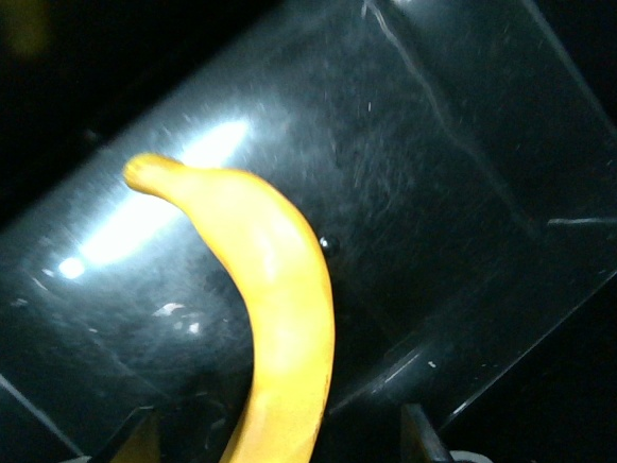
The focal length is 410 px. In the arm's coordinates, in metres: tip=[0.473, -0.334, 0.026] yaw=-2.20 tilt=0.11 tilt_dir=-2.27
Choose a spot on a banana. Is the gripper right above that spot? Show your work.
Banana: pixel (279, 319)
Where the gripper would land: (282, 415)
Offset right in the image: about 0.000 m
Offset up in the image: about 0.041 m
Image right, in the arm's axes = (cos(yaw), sin(yaw)) = (cos(-2.20), sin(-2.20)) = (-0.589, -0.808)
Image up, in the arm's axes = (-sin(yaw), cos(yaw)) = (0.808, -0.589)
Move = offset right * image right + offset up * image up = 0.000 * (-0.589, -0.808) + 0.041 * (0.808, -0.589) = (0.033, -0.024) m
New position = tip + move = (0.473, -0.334) + (0.033, -0.024) = (0.506, -0.358) m
Distance to move = sqrt(0.033^2 + (-0.024)^2) = 0.041 m
Lined up (within 0.02 m)? 0.041 >= 0.02, so no
